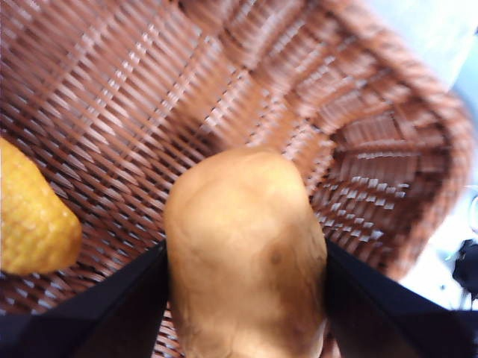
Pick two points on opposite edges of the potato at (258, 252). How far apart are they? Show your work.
Physical size ~ 5.8 cm
Opposite edges: (167, 252), (326, 252)
Size in pixels = 326 - 167 = 159 px
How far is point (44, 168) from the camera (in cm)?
18.4
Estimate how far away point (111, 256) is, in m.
0.195
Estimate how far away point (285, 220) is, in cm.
11.3
